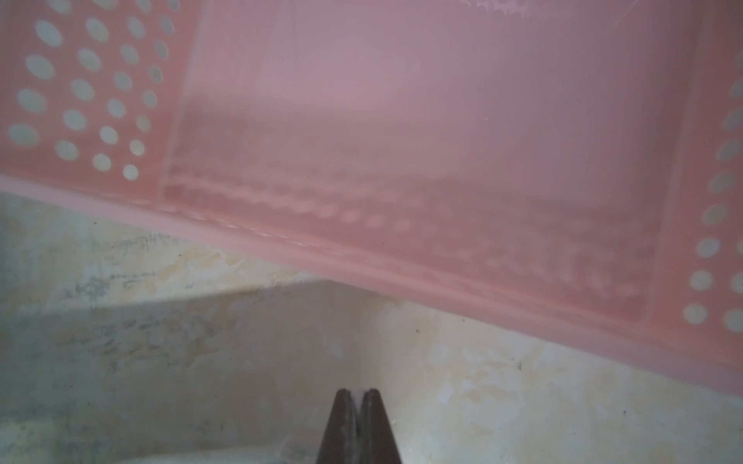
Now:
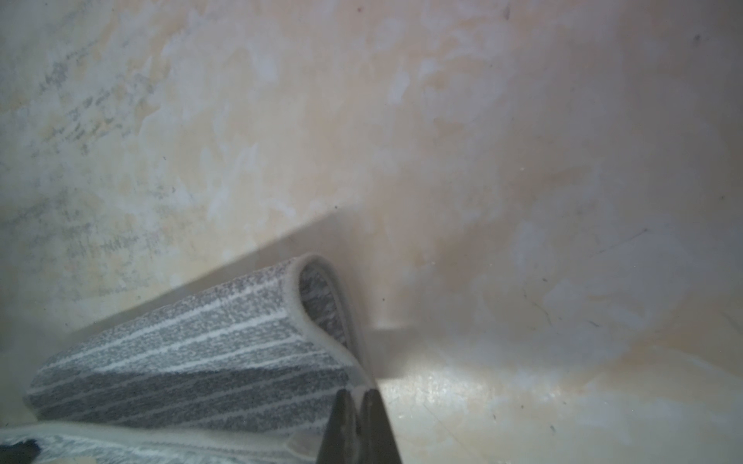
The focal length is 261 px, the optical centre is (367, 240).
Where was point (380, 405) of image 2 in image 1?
on the gripper
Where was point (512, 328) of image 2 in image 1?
out of view
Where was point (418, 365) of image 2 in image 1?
out of view
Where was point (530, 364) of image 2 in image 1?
out of view
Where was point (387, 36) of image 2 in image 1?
[437, 355]
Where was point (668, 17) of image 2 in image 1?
[606, 394]
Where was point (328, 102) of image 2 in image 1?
[388, 389]
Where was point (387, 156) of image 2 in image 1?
[433, 440]
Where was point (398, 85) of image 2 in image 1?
[444, 391]
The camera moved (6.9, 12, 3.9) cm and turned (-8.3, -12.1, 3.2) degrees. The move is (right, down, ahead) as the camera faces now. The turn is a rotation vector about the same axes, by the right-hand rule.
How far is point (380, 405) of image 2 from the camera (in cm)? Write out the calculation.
Match in image 1: it moves with the camera, so can't triangulate
Depth ≈ 8.2 cm
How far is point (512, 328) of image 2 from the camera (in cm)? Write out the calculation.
Match in image 1: out of view, so can't triangulate
Depth ≈ 10.8 cm
